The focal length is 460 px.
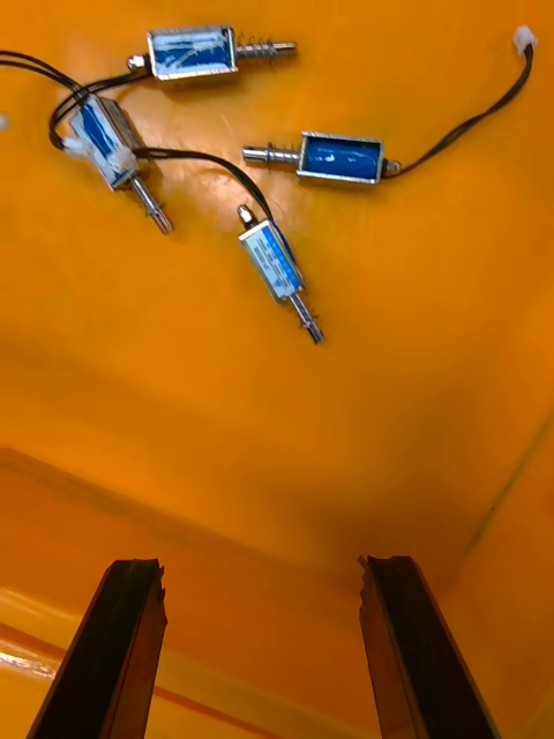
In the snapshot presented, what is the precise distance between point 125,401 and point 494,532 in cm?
17.4

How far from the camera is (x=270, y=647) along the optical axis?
171mm

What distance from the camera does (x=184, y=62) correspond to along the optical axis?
0.530 ft

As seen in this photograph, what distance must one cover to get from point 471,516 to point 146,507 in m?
0.150

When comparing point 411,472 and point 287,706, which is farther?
point 411,472

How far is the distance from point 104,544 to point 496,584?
16.3 centimetres

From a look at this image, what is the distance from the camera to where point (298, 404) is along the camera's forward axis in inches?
7.84

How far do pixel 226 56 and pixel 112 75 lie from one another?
0.156ft

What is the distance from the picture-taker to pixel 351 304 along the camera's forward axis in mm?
189

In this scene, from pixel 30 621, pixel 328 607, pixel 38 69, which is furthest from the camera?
pixel 328 607

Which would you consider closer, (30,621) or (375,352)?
(30,621)

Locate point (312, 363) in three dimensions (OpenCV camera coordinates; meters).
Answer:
(0.020, 0.002, 0.195)

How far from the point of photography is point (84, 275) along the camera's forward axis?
7.54 inches

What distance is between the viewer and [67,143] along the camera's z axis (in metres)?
0.177

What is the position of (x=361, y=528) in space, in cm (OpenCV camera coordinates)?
(4.4, 7.9, 21.0)

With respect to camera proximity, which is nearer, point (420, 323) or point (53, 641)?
point (53, 641)

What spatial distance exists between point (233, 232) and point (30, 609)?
6.11 inches

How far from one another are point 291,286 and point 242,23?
100 mm

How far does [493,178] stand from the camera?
0.176 metres

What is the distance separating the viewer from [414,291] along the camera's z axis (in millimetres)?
187

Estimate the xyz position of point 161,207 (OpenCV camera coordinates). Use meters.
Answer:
(-0.042, -0.060, 0.181)

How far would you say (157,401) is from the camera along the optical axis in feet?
0.661

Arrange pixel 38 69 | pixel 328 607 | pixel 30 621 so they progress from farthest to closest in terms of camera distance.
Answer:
pixel 328 607 → pixel 38 69 → pixel 30 621
